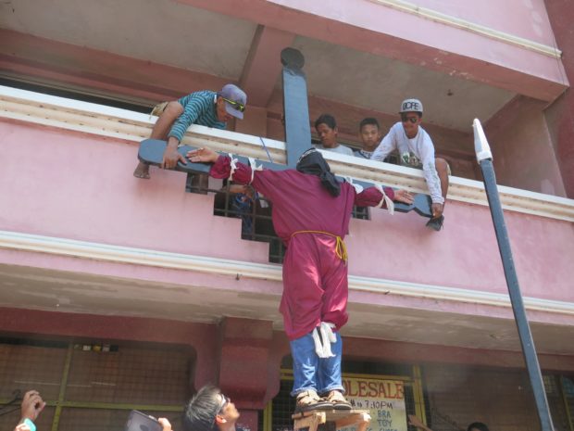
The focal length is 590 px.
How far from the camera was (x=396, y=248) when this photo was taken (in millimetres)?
5145

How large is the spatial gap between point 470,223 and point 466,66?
206cm

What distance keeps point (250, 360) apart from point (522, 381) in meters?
3.63

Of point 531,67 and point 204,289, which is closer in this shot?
point 204,289

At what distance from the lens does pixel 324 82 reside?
739 cm

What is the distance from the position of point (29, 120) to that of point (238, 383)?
2679 mm

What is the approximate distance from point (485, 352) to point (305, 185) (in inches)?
133

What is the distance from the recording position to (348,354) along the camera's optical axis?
5941 millimetres

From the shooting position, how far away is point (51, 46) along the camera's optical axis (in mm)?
6578

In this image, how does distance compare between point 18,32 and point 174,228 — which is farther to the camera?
point 18,32

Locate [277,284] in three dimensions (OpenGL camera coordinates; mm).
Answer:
(-75, -529, -4555)

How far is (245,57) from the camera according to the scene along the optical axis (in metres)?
6.82

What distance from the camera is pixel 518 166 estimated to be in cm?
728

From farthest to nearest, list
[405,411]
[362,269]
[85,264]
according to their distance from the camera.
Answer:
[405,411]
[362,269]
[85,264]

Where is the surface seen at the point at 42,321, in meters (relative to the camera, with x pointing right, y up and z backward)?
(-2.10, -0.91, -5.07)

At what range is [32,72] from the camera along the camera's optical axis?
21.5ft

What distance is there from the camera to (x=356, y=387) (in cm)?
612

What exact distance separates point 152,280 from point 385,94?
14.8ft

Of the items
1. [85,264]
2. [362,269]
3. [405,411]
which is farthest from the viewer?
[405,411]

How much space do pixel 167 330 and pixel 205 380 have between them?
579mm

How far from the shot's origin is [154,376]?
5.59 m

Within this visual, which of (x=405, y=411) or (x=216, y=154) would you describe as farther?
(x=405, y=411)

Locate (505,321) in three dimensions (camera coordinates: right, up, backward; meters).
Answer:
(1.98, -0.96, -5.36)
